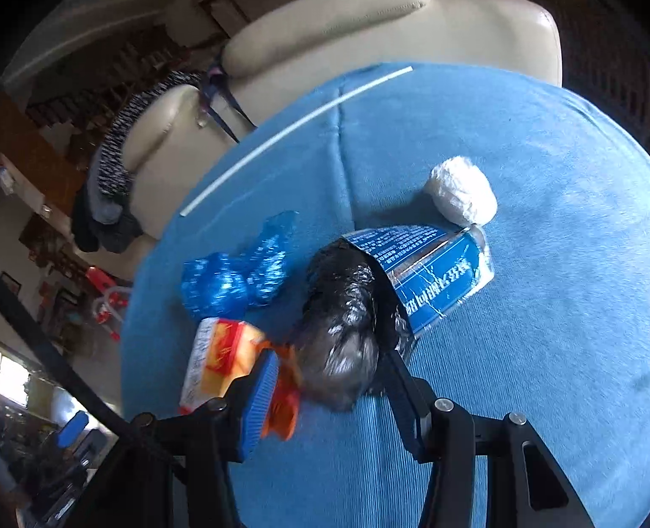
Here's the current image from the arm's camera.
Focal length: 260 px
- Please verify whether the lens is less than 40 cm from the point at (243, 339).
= yes
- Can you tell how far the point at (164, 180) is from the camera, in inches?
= 30
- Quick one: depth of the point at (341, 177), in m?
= 0.28
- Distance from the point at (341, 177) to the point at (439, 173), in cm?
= 14
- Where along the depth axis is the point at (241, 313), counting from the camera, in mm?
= 213
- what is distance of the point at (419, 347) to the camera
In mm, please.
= 152
